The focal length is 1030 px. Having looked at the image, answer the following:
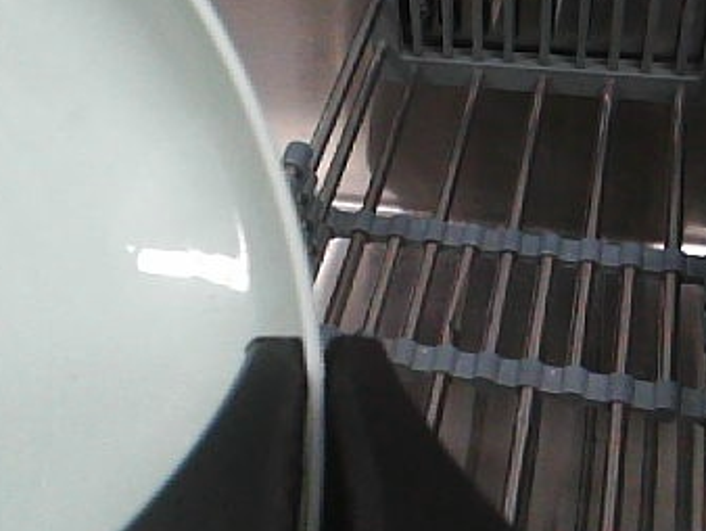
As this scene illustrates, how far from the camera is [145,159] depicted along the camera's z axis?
15.1 centimetres

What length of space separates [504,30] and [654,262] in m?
0.157

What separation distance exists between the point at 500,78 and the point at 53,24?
0.440 m

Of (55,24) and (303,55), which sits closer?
(55,24)

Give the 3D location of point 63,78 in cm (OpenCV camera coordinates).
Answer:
(-4.3, -2.8, 15.1)

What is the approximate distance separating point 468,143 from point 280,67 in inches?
5.25

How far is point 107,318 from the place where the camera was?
0.499 feet

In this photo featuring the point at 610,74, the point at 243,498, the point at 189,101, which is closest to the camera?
the point at 243,498

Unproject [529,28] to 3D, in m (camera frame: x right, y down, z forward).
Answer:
(0.095, -0.128, 0.549)

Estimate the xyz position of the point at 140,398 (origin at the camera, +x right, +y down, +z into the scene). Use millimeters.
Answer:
(-31, 19, 151)

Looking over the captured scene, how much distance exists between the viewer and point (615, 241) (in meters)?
0.492

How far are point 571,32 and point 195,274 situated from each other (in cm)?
43.8

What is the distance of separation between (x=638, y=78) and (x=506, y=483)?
0.243 meters

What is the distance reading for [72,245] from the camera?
0.153 metres

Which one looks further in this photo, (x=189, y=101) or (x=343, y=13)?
(x=343, y=13)

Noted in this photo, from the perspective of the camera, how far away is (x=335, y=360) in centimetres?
11.0

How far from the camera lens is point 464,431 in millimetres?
435

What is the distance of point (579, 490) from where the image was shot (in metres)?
0.408

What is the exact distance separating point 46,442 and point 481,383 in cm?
30.7

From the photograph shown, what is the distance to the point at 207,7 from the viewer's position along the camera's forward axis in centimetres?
13.3

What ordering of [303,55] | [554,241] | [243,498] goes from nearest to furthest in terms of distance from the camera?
[243,498]
[554,241]
[303,55]

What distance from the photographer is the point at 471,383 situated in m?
0.445
